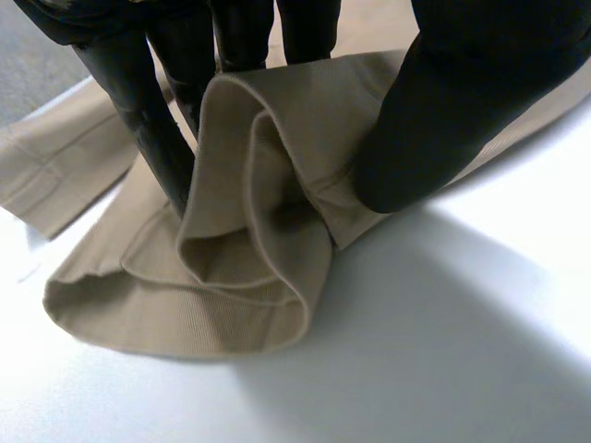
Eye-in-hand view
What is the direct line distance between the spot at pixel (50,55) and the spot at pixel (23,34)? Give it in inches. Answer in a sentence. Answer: The direct distance between the spot at pixel (50,55) and the spot at pixel (23,34) works out to 1.7 inches.
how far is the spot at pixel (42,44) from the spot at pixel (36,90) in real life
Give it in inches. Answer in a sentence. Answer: Going straight from the spot at pixel (36,90) to the spot at pixel (42,44) covers 3.1 inches.
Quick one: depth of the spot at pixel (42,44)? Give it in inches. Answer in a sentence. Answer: The estimated depth of the spot at pixel (42,44) from the camera is 24.0 inches.
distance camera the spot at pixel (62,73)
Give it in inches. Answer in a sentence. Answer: The image puts the spot at pixel (62,73) at a depth of 25.2 inches.
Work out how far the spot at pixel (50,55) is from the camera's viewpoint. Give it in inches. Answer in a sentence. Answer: In camera coordinates, the spot at pixel (50,55) has a depth of 24.4 inches.
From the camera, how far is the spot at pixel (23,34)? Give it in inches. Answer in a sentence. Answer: The range from the camera to the spot at pixel (23,34) is 23.3 inches.
